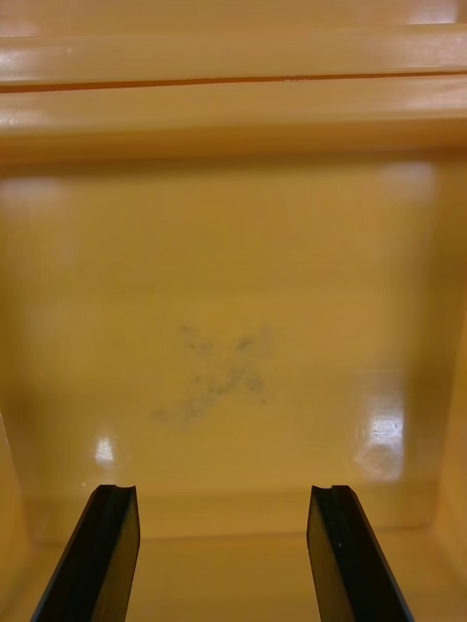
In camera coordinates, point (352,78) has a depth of 14.1 cm.
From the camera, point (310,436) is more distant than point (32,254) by 4.2 cm.
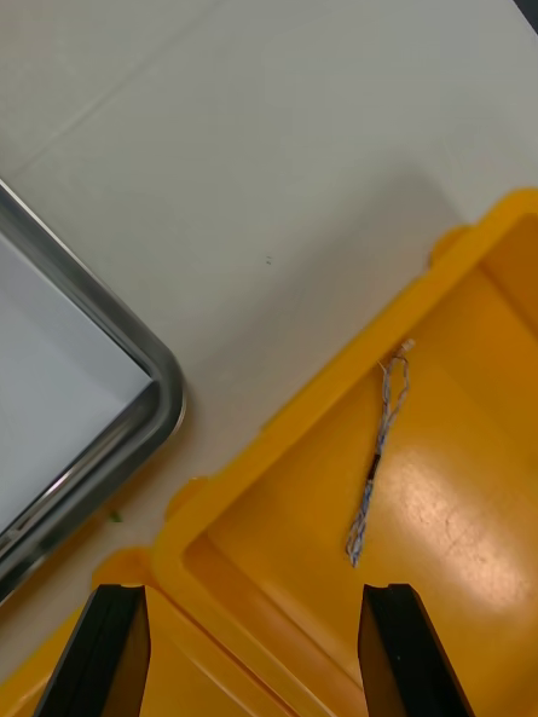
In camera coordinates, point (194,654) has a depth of 24.1 cm.
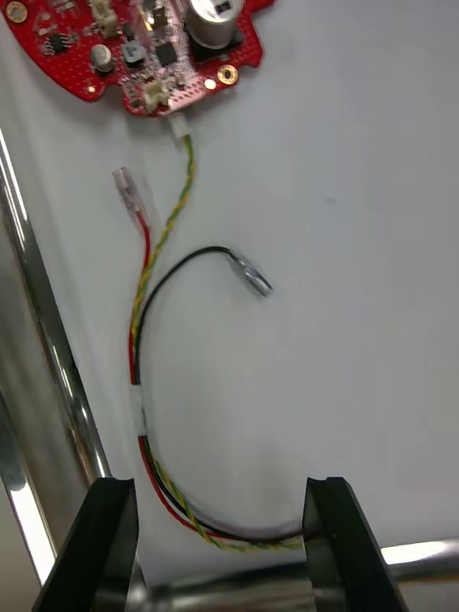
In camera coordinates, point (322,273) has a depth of 14.6 cm.
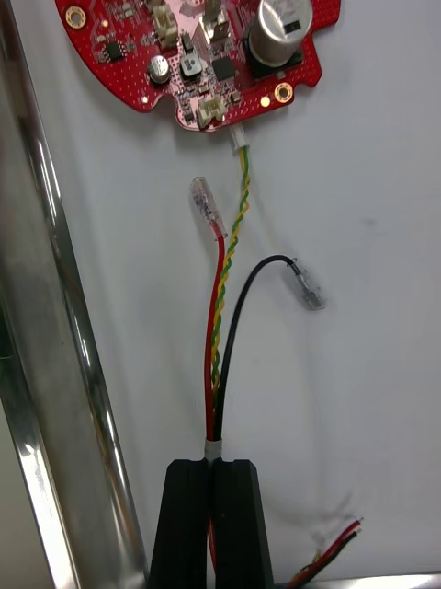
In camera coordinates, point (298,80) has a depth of 11.9 cm.
